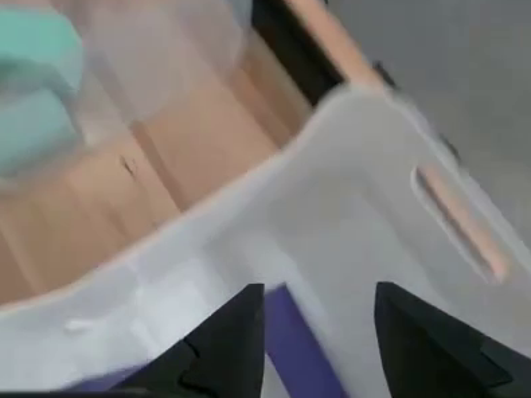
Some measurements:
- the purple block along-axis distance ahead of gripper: 7.7 centimetres
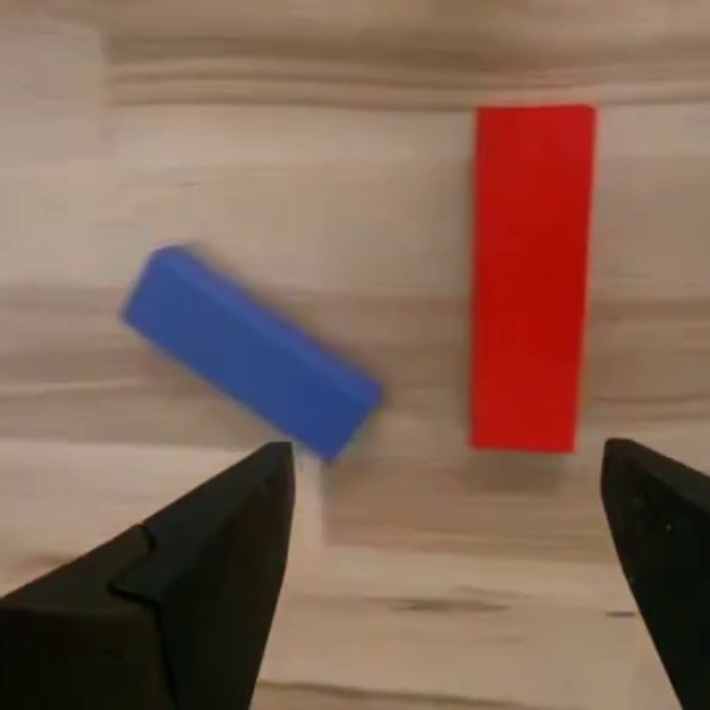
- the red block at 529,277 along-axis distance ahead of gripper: 6.8 centimetres
